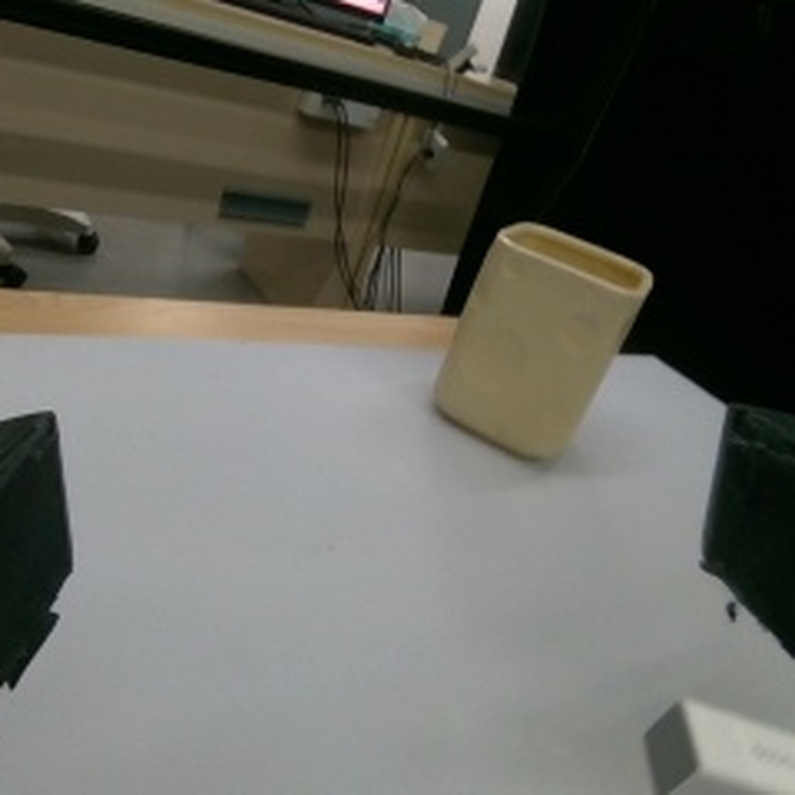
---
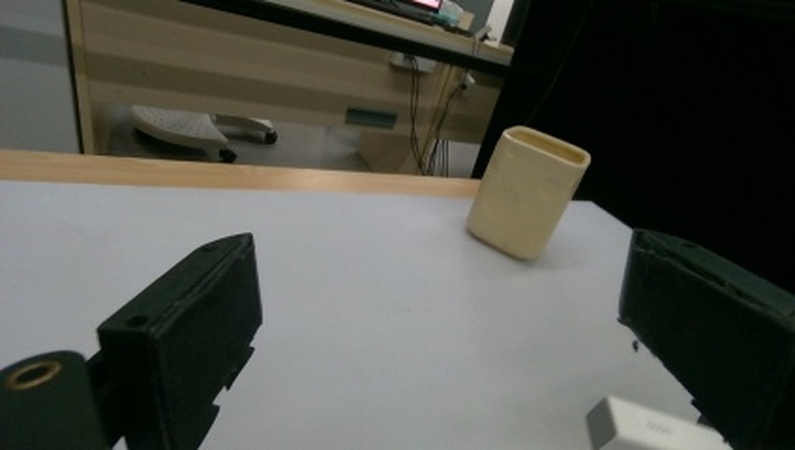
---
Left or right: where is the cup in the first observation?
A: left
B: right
B

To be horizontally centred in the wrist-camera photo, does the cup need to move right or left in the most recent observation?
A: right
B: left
B

